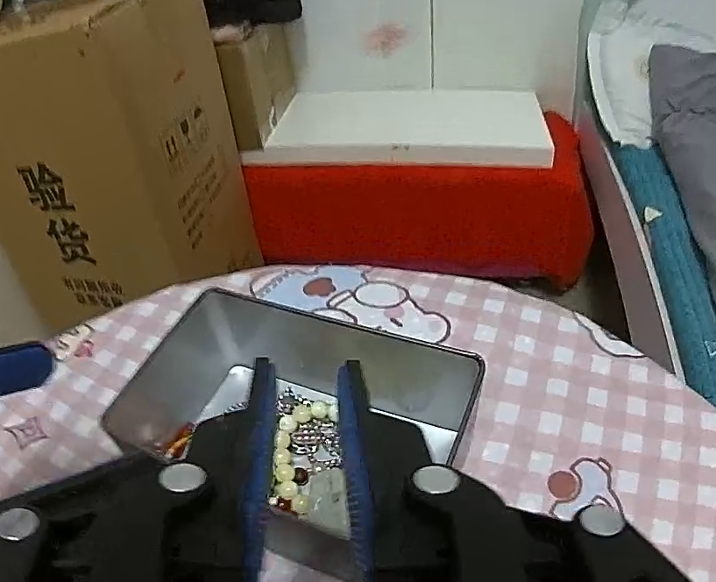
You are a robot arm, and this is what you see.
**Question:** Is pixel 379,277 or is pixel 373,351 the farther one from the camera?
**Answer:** pixel 379,277

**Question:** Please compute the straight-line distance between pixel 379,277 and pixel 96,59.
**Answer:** about 0.533 m

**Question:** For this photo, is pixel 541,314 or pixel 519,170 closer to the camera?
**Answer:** pixel 541,314

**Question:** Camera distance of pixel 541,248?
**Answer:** about 1.160 m

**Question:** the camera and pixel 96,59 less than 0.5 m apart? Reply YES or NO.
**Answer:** NO

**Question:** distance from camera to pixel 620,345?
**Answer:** about 0.301 m

